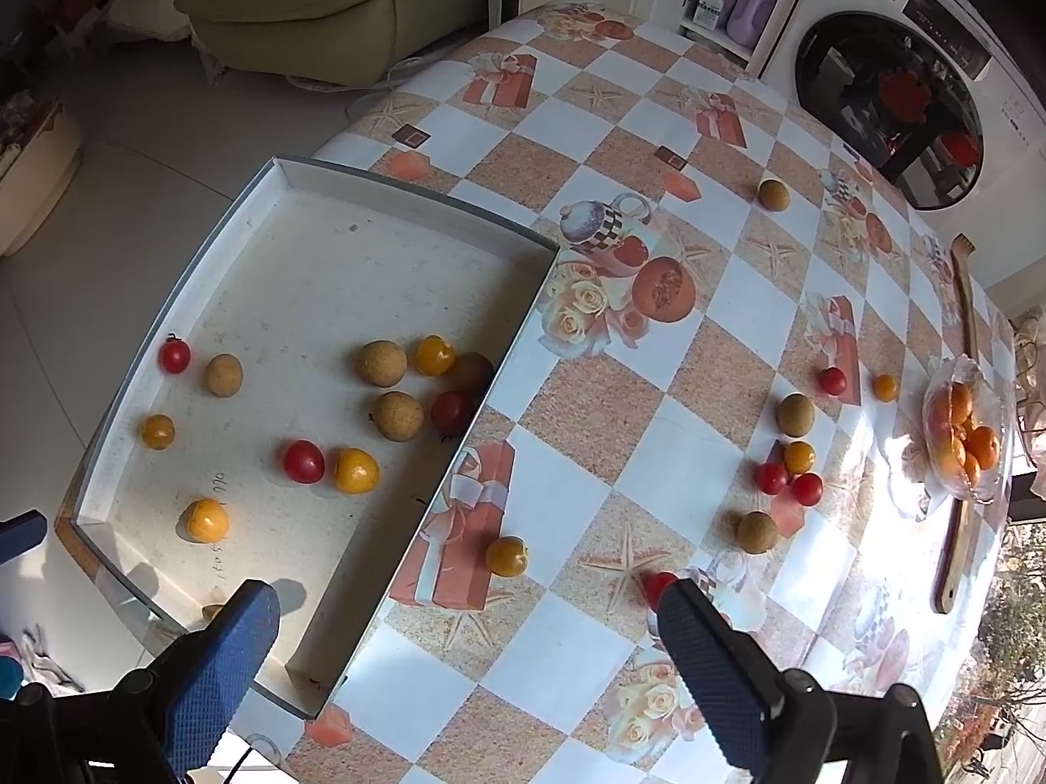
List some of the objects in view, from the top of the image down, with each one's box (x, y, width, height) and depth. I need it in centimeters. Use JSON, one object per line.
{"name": "white shallow box", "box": [72, 159, 484, 559], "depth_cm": 24.6}
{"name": "red cherry tomato", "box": [158, 335, 33, 39], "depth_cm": 23.9}
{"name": "yellow cherry tomato", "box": [414, 335, 43, 42], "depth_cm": 23.4}
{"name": "red cherry tomato", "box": [818, 367, 29, 29], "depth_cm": 23.0}
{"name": "red cherry tomato", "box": [429, 390, 45, 46], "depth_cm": 22.9}
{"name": "red cherry tomato", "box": [281, 440, 45, 44], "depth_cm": 22.6}
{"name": "yellow cherry tomato", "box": [783, 440, 33, 35], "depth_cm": 22.4}
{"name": "yellow cherry tomato", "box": [334, 448, 45, 46], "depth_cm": 22.4}
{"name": "red cherry tomato", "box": [755, 462, 35, 34], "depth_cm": 22.2}
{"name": "red cherry tomato", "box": [791, 473, 33, 34], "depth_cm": 21.9}
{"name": "orange fruit", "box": [485, 537, 43, 41], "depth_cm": 22.3}
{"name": "red cherry tomato", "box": [643, 571, 34, 41], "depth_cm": 23.0}

